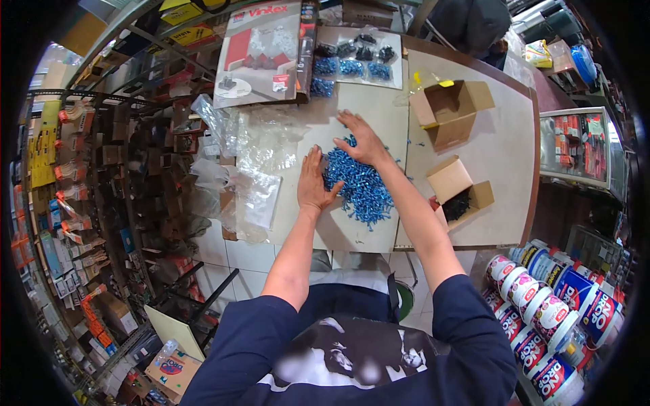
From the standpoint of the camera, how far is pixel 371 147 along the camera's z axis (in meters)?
0.46

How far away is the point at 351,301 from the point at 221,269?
1428mm

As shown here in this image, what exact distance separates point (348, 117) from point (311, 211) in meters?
0.26

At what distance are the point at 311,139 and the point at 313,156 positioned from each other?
5.4 cm

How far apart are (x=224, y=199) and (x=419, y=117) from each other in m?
0.56

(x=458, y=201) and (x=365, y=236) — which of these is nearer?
(x=458, y=201)

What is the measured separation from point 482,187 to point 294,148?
0.52 m

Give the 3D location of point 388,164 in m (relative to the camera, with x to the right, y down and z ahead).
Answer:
(0.139, -0.085, 0.450)

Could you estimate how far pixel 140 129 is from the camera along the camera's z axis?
1.02 meters

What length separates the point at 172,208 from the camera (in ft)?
4.34

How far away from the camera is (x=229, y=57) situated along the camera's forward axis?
1.356ft

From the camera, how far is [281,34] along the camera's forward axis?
14.76 inches

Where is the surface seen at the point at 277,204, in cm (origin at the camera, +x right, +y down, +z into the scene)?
(-13.5, 0.7, 56.6)

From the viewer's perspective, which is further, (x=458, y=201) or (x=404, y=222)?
(x=458, y=201)

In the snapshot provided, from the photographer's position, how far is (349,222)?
22.34 inches

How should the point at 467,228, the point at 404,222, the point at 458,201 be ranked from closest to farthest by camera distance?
the point at 404,222
the point at 458,201
the point at 467,228

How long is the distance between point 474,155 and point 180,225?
1869mm

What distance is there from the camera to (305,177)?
51.6 cm

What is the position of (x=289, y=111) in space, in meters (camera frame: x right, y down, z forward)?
(-0.098, -0.237, 0.499)

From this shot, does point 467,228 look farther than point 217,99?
Yes

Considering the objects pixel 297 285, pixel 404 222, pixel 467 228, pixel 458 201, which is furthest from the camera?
pixel 467 228

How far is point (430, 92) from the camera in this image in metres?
0.51

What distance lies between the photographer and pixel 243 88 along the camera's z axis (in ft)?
1.31
